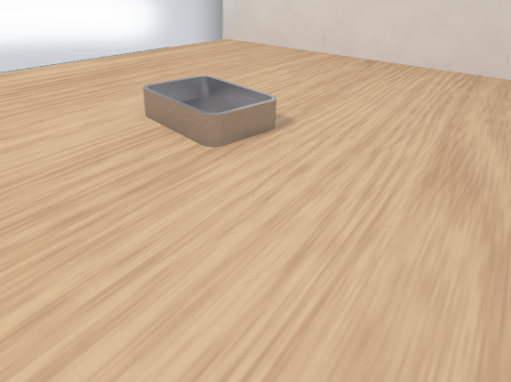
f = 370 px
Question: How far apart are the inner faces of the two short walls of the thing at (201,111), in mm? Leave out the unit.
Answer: 108

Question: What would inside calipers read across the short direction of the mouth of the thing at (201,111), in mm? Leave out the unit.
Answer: 79

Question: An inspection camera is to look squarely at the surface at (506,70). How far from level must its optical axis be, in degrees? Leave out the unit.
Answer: 0

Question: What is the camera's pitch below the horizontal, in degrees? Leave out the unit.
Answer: 31

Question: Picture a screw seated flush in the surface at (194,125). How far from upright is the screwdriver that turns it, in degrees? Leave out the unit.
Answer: 90

